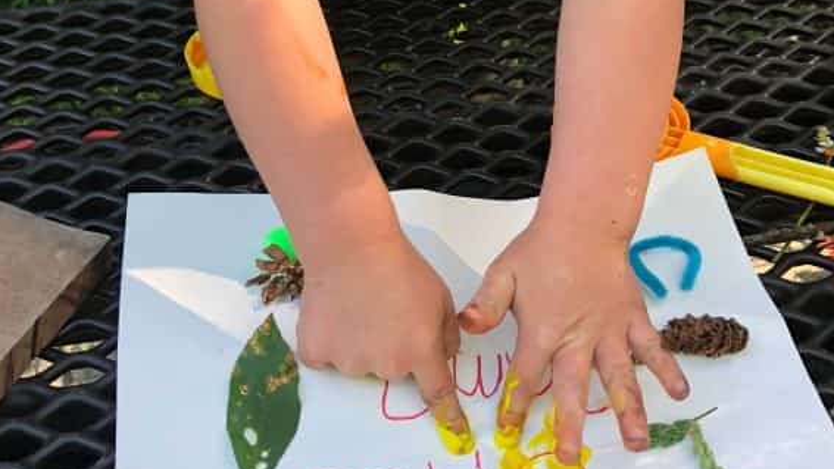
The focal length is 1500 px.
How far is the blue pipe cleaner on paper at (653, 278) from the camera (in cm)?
102.2
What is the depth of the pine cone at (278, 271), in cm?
98.5
